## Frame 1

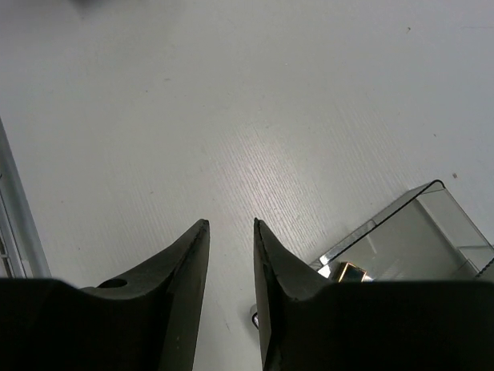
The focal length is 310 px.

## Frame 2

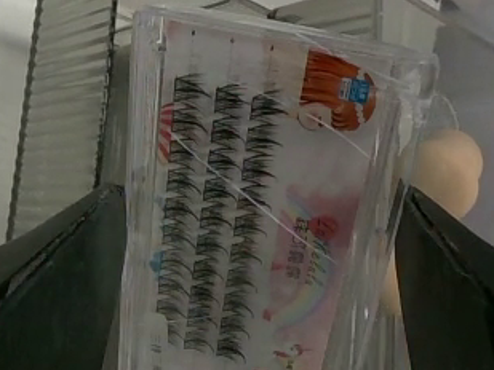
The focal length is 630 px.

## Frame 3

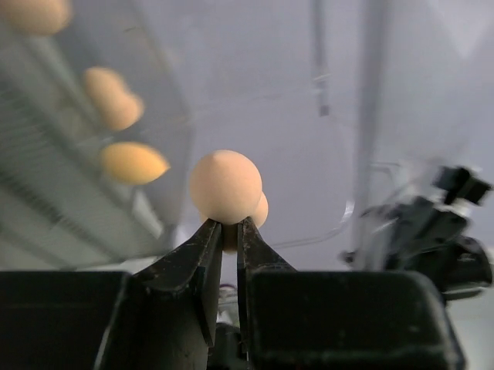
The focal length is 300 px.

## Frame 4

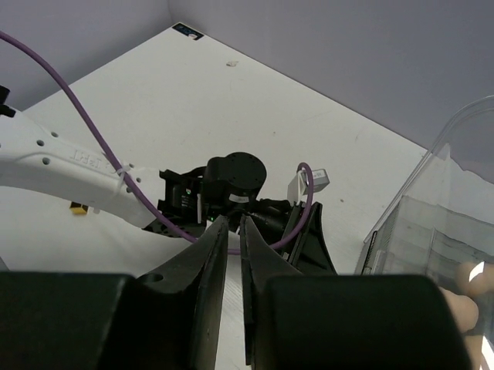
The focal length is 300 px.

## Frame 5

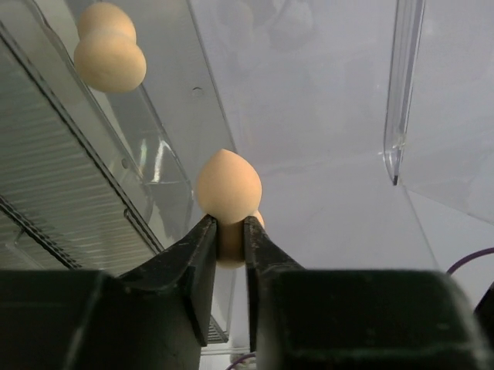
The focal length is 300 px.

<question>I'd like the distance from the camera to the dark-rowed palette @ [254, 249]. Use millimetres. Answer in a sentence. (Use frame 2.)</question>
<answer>The depth is 147 mm.</answer>
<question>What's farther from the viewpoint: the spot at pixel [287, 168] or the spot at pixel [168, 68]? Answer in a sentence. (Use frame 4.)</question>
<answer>The spot at pixel [168, 68] is deeper.</answer>
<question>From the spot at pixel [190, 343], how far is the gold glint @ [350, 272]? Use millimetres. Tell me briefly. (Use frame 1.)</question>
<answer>Straight line: 280 mm.</answer>
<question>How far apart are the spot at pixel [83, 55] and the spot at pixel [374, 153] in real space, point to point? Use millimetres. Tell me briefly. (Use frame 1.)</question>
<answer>About 386 mm apart.</answer>
